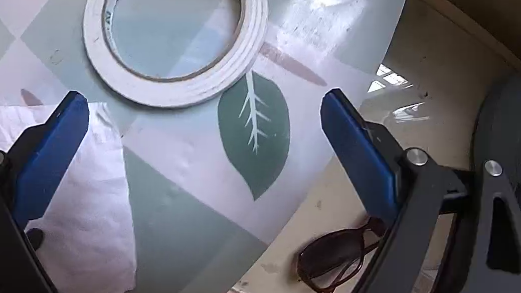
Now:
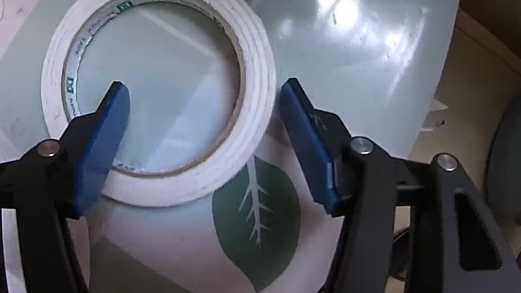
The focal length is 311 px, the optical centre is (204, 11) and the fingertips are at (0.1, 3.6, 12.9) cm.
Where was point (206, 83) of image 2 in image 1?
[214, 15]
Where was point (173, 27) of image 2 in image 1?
out of view
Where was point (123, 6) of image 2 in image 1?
out of view
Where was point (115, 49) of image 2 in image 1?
out of view
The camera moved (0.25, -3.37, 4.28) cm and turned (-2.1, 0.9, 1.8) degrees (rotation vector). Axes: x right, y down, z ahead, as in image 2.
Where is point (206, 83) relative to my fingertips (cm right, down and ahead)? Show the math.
In image 1: (214, 15)
Lens distortion: small
Without the rotation = (214, 15) rotated by (2.1, -0.9, -1.8) degrees = (209, 3)
Parallax in y = 3 - 83 = -80 px
Pixels from centre = 3 - 11 = -8 px
Depth = (focal length × move down - pixels from centre × move ahead) / parallax = (311 × (-3.37) - (-8) × 4.28) / (-80) = (-1048.07 - (-34.24)) / (-80) = -1013.83 / (-80) = 12.7 cm
Right of the camera = (x - centre x) × depth / focal length = (206 - 204) × 12.7 / 311 = 0.1 cm
Down from the camera = (y - centre y) × depth / focal length = (83 - 11) × 12.7 / 311 = 2.9 cm
From the fingertips = (right, down, depth) - fingertips = (0.1, 2.9, 12.7) - (0.1, 3.6, 12.9) = (0.0, -0.7, -0.2) cm
Between the fingers? yes
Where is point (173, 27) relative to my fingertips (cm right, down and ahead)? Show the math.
In image 1: out of view, so can't triangulate
Depth ≈ 13.6 cm
Right of the camera = (x - centre x) × depth / focal length = (173 - 204) × 13.6 / 311 = -1.4 cm
Down from the camera = (y - centre y) × depth / focal length = (27 - 11) × 13.6 / 311 = 0.7 cm
From the fingertips = (right, down, depth) - fingertips = (-1.4, 0.7, 13.6) - (0.1, 3.6, 12.9) = (-1.5, -2.9, 0.7) cm
Between the fingers? no
